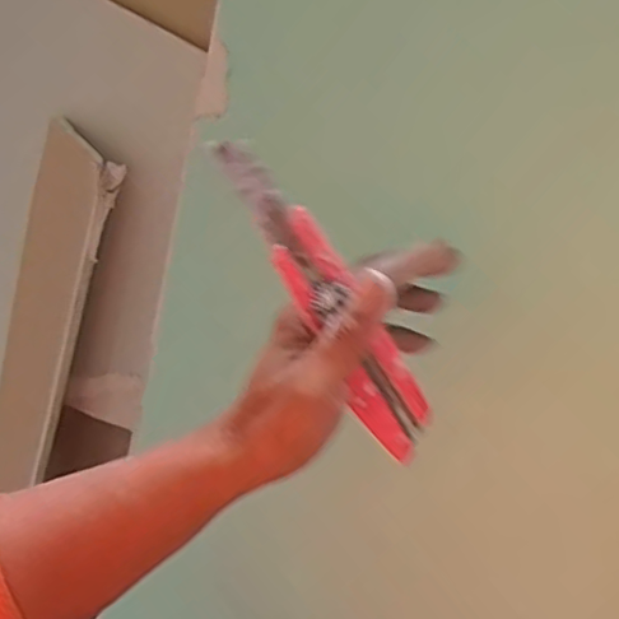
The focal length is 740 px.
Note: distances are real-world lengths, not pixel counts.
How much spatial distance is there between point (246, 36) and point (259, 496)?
0.564 metres

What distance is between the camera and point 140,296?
73.7 centimetres

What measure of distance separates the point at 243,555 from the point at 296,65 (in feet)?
1.979

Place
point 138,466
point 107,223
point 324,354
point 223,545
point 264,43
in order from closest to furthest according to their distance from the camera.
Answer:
1. point 324,354
2. point 138,466
3. point 264,43
4. point 107,223
5. point 223,545

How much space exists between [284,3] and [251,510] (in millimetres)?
603

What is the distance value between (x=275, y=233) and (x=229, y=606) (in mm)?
693

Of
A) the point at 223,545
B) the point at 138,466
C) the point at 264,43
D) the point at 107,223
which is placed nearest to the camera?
the point at 138,466

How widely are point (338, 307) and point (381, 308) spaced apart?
2.4cm

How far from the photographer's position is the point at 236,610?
0.915 m

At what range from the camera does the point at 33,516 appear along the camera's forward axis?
38.4 centimetres

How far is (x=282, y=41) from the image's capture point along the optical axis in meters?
0.632

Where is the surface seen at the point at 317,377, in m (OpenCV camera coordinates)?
(0.004, 0.032, 0.349)

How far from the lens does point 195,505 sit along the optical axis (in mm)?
383

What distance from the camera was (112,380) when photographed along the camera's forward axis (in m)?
0.821

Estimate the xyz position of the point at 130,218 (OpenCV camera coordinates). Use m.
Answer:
(-0.170, -0.087, 0.700)

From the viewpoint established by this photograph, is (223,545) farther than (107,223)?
Yes

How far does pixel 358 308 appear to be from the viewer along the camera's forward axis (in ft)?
1.136

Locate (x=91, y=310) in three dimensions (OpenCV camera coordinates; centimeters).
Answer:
(-22.3, 0.0, 75.6)

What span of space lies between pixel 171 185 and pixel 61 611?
1.286 ft

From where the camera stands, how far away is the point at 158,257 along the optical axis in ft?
2.316

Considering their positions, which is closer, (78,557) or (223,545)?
(78,557)

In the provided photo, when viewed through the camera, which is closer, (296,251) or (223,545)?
(296,251)

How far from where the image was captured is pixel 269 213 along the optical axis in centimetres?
36.3
